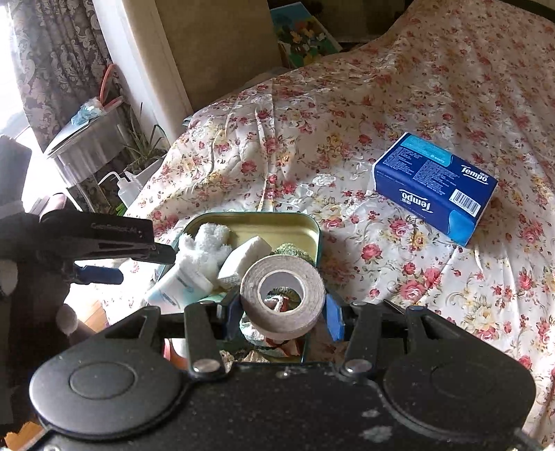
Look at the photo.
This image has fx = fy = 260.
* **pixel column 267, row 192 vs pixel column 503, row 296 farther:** pixel column 267, row 192
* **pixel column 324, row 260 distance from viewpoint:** 13.0 inches
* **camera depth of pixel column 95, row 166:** 25.5 inches
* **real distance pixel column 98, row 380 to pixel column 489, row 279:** 14.2 inches
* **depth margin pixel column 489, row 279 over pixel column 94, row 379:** 7.9 inches
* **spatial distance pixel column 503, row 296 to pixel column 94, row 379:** 14.2 inches
